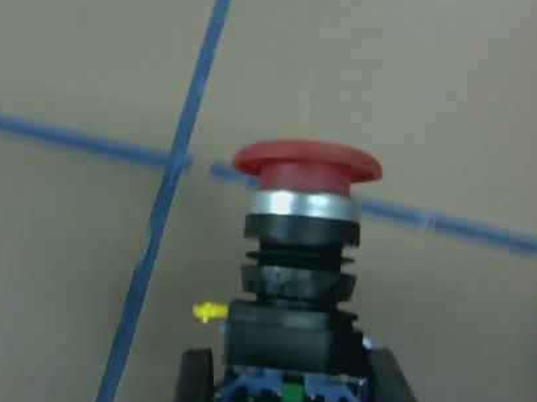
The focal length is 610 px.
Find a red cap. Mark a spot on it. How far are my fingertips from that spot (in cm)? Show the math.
Where the fingertips would meet: at (285, 386), depth ≈ 16.0 cm
Red cap: at (297, 165), depth ≈ 14.3 cm
Ahead = object depth − fingertip depth = 14.3 − 16.0 = -1.7 cm
Right of the fingertips ≈ 0.1 cm
Down from the fingertips ≈ -5.8 cm
Total distance = √(ahead² + right² + down²) = √((-1.7)² + 0.1² + (-5.8)²) = 6.0 cm
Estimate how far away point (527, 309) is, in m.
0.36
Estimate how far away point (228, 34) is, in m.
0.42
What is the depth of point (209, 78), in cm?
40.9
